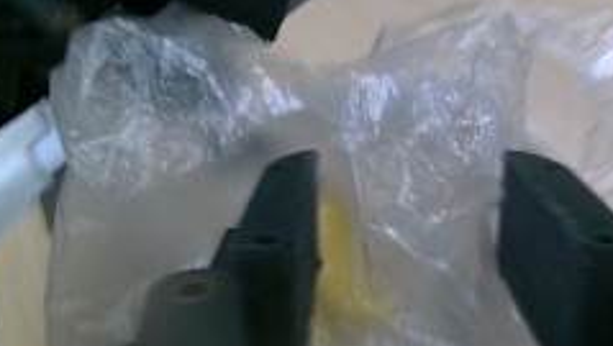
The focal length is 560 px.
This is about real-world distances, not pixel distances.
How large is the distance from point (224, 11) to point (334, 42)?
0.214m

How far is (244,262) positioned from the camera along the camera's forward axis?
0.235 feet

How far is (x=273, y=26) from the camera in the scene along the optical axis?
0.205 metres

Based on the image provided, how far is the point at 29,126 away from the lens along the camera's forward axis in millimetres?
1631

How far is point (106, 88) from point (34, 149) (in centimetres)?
156.6

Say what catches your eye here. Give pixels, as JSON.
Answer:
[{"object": "bag", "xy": [421, 149]}]

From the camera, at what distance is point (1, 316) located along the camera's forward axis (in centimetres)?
42.9

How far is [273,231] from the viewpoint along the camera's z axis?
76 millimetres

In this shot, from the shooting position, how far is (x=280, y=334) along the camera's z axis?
73 millimetres

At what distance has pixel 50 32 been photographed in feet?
0.477

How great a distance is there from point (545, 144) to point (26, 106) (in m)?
1.584

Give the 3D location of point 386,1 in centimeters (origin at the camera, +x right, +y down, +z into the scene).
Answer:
(5.9, -12.7, 40.4)

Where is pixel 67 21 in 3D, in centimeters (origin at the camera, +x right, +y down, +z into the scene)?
(-6.0, -3.9, 14.8)

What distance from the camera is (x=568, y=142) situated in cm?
29.8

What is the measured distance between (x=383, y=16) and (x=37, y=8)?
0.950ft
